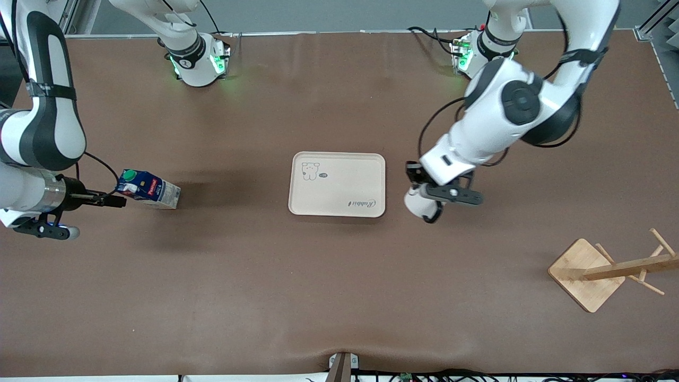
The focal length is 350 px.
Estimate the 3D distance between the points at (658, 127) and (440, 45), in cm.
78.7
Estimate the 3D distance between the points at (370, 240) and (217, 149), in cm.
60.2
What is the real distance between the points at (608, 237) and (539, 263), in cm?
23.8
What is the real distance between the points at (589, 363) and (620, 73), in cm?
102.1
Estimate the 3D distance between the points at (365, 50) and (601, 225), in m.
0.982
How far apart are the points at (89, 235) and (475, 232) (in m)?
1.203
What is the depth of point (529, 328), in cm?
97.7
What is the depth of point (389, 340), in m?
0.965
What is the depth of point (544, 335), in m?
0.972
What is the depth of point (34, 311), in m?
1.016
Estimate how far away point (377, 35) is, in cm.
134.0
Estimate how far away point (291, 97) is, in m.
1.265
